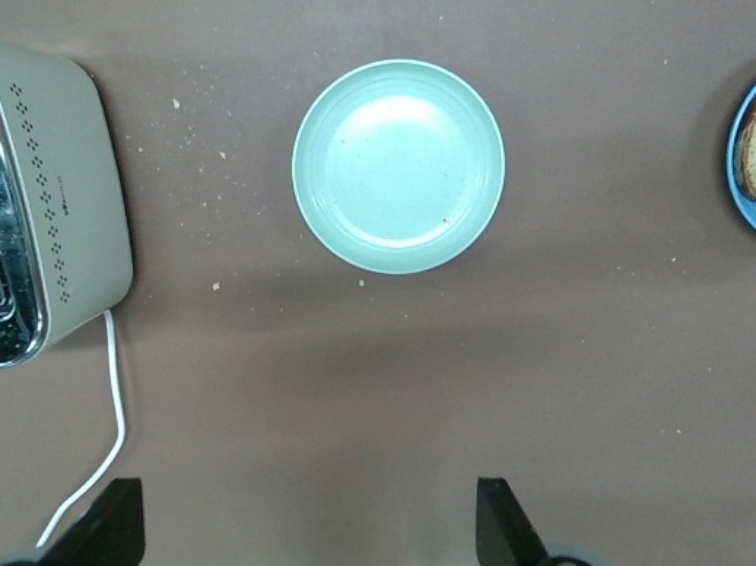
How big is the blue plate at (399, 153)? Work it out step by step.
Physical size ≈ 19.8 cm
Edge pixels: (323, 242), (473, 92)
Size in the image = √((473 − 323)² + (242 − 92)²) = 212 px
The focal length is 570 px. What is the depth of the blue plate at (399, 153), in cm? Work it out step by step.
Distance = focal length × physical size / size in the image = 570 × 19.8 / 212 = 53.2 cm
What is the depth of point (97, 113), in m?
0.524
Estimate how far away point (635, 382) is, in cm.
59.3
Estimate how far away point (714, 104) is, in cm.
52.4
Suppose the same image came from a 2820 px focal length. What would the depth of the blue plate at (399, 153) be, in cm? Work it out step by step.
Distance = focal length × physical size / size in the image = 2820 × 19.8 / 212 = 263.4 cm
